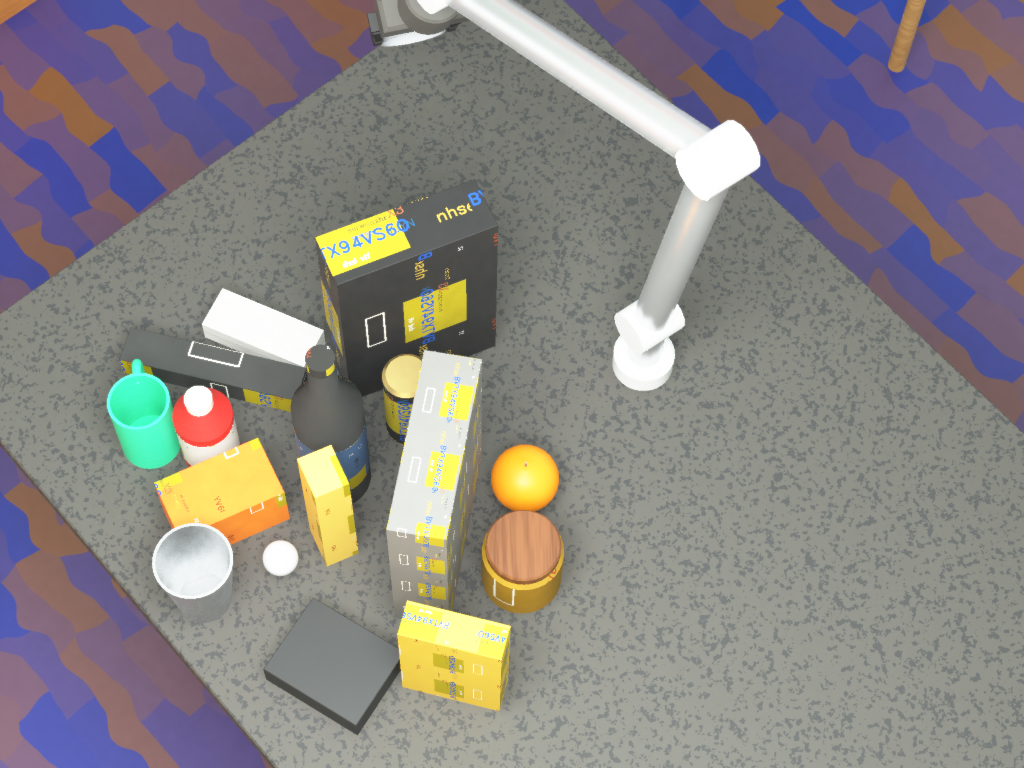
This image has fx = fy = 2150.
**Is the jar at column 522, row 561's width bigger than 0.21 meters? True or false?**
false

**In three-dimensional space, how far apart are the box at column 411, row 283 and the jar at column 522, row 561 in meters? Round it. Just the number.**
0.3

